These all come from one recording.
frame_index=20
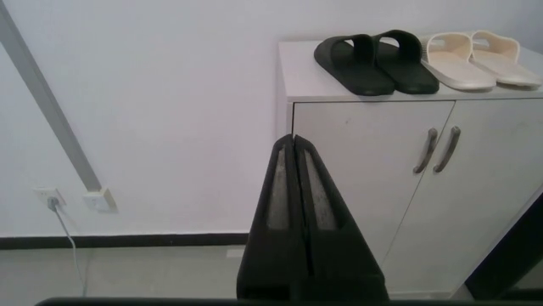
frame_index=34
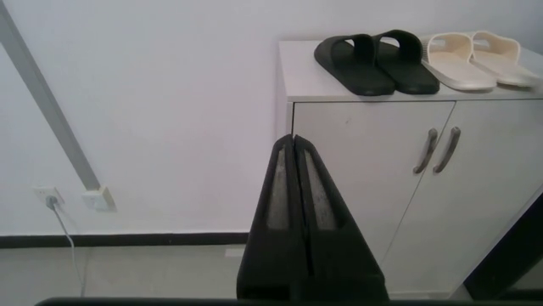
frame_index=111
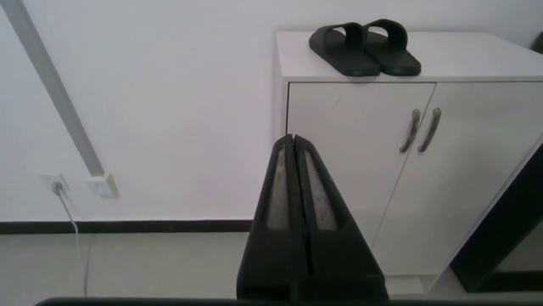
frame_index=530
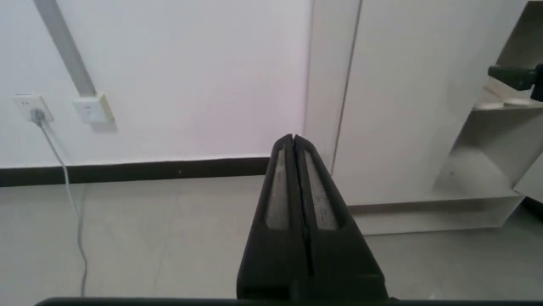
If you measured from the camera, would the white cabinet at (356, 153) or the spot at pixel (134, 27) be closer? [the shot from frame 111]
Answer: The white cabinet at (356, 153)
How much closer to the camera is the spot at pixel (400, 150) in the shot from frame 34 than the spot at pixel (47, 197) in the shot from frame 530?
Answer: 12.9 in
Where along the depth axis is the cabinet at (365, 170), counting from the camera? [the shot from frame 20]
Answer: 17.2 in
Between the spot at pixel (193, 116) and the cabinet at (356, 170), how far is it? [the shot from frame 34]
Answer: 15.7 in
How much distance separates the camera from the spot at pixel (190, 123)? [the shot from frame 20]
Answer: 26.0 in
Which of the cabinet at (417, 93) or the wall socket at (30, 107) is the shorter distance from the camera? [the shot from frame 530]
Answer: The cabinet
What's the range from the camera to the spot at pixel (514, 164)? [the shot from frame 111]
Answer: 20.0 in
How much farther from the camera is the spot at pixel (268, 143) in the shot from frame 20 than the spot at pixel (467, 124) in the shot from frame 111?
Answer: 9.6 in
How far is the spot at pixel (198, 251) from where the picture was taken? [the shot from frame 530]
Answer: 25.1 in
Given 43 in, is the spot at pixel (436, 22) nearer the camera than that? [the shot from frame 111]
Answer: Yes
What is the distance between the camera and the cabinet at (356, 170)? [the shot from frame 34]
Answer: 17.0 in
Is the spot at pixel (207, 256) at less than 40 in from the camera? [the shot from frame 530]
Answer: Yes
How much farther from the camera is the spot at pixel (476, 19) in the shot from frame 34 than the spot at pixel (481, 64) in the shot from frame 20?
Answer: 6.0 in
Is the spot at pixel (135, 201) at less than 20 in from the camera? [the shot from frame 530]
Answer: No
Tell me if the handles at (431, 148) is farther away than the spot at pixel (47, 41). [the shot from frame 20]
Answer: No
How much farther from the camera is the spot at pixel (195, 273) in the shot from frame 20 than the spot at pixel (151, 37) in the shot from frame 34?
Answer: 12.9 in
